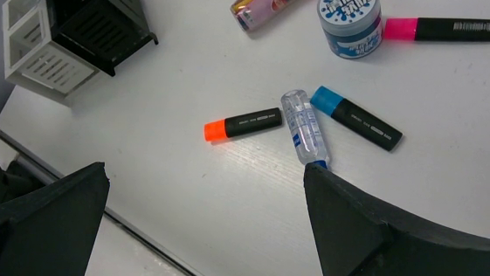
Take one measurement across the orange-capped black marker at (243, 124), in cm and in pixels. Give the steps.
Physical size ≈ 10.7 cm
Edges: (203, 134), (281, 115)
Size in the image = √((281 - 203)² + (134 - 115)²) = 80 px
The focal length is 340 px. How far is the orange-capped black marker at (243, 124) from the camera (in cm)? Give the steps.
Distance = focal length × physical size / size in the image = 340 × 10.7 / 80 = 45.5 cm
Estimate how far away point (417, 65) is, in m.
0.376
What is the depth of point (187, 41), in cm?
55.4
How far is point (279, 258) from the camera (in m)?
0.378
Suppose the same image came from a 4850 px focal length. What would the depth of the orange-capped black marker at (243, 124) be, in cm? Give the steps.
Distance = focal length × physical size / size in the image = 4850 × 10.7 / 80 = 648.7 cm
